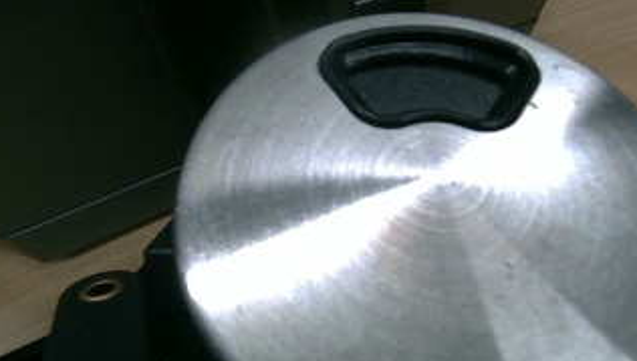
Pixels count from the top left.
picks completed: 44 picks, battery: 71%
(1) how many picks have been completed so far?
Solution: 44 picks have been completed so far.
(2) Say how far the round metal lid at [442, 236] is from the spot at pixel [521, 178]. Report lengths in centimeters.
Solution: 1.7 centimeters
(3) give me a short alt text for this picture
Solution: shiny round metal disc with a black inset
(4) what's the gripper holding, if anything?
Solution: can't tell, no gripper fingers clearly visible
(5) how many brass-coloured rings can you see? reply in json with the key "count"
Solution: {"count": 1}
